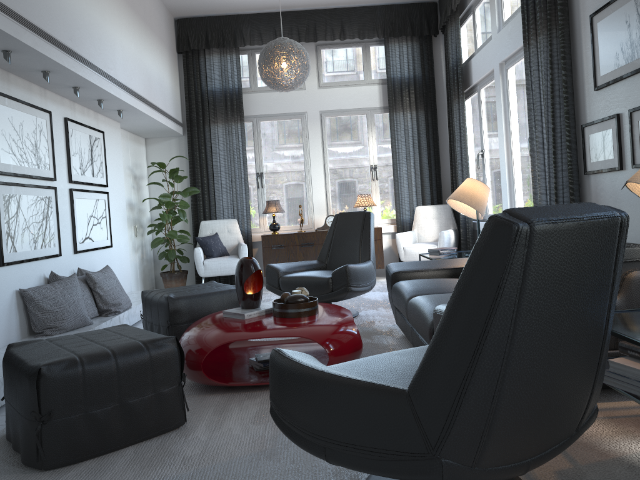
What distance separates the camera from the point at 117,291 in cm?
436

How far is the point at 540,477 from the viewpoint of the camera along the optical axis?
165cm

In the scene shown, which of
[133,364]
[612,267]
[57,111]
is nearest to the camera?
[612,267]

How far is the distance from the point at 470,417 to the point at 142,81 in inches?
192

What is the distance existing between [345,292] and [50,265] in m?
2.15

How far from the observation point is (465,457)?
1.19 meters

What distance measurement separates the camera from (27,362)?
204 cm

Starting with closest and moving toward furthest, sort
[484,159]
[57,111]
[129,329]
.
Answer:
[129,329]
[57,111]
[484,159]

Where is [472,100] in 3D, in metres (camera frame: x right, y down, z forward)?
(1.71, -1.31, 6.18)

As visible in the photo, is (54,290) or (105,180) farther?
(105,180)

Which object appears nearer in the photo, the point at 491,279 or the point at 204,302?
the point at 491,279

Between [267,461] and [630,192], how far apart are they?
250 cm

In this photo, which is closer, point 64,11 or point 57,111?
point 64,11

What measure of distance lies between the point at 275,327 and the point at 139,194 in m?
4.33

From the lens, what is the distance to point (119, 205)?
217 inches

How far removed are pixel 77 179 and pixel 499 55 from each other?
385 centimetres

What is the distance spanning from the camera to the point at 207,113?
6.73 meters

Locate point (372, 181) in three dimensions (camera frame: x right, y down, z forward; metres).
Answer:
(0.66, -0.45, 6.89)

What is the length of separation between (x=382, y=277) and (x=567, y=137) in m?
3.35

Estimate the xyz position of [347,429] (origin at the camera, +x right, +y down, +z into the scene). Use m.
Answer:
(0.07, 0.50, 1.31)

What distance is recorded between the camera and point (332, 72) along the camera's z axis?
6.90 m

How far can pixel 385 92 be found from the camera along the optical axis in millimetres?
6884

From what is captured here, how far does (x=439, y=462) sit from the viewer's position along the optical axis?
1181mm
